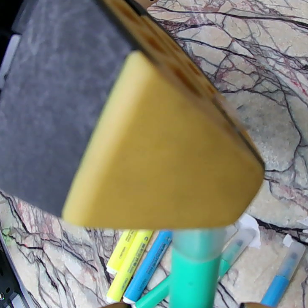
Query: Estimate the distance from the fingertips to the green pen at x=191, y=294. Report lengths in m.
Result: 0.014 meters
